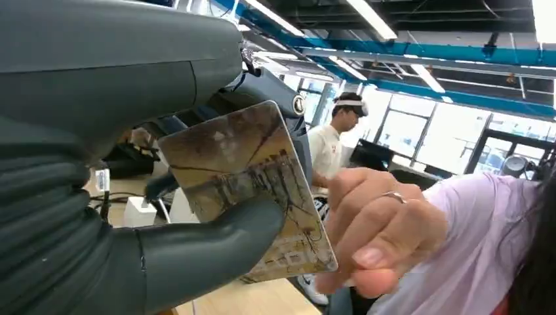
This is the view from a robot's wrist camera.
Which is nearer in depth, the spot at pixel [490, 279] or the spot at pixel [152, 155]? the spot at pixel [490, 279]
is the spot at pixel [482, 228] closer than 240 millimeters to the camera
(yes/no) no
Please compute the straight-line distance between the spot at pixel [482, 228] and the spot at pixel [152, 155]. In millimeters, please. Roughly is fine. ~811 millimeters
